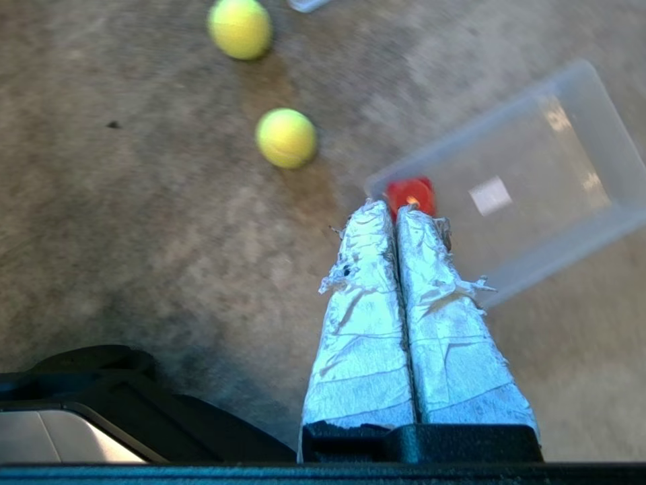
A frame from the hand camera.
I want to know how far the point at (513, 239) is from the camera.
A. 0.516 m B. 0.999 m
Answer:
A
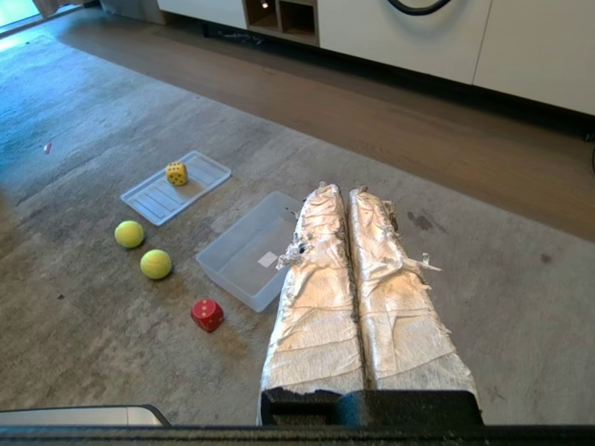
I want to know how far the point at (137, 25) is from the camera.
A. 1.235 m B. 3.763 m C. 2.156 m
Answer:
C
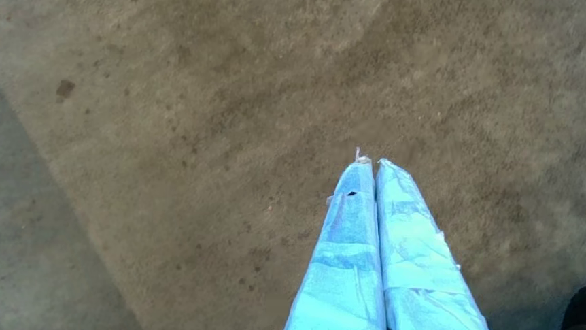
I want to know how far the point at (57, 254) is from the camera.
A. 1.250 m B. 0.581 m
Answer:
B
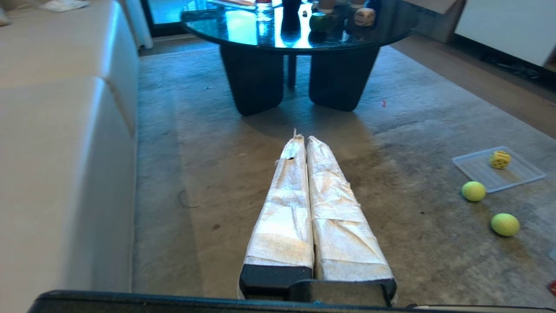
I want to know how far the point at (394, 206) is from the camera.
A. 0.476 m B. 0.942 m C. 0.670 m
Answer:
B
